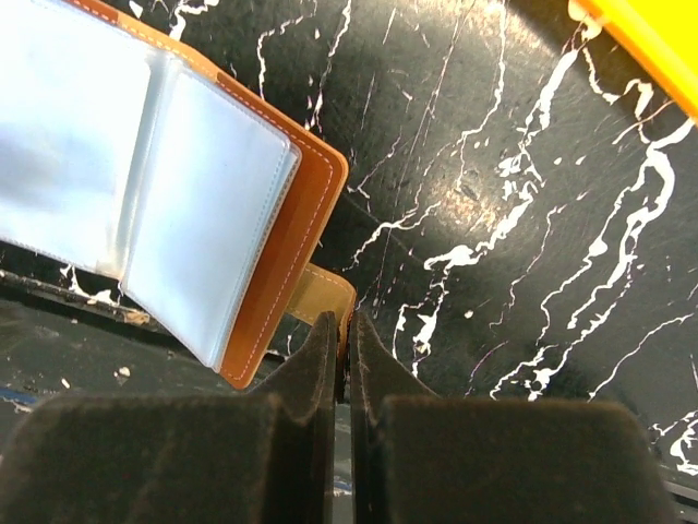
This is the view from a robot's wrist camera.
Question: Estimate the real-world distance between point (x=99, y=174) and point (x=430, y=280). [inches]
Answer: 5.4 inches

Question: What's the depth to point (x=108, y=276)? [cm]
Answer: 19.3 centimeters

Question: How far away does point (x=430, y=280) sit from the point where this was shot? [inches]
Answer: 7.4 inches

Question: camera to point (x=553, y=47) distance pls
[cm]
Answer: 14.4 centimeters

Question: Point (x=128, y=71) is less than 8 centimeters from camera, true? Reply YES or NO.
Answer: NO

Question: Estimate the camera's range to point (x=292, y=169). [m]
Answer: 0.122 meters

